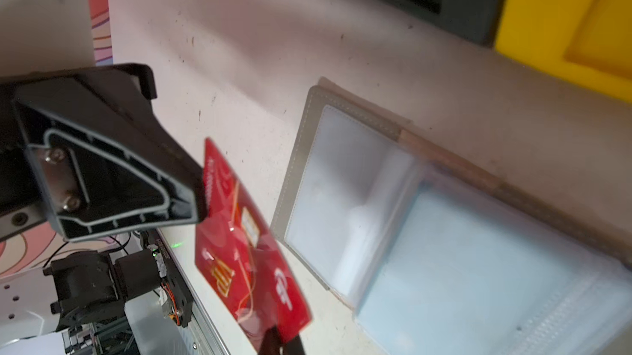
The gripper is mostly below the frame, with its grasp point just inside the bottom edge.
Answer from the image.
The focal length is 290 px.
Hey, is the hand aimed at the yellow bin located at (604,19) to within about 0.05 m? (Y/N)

N.

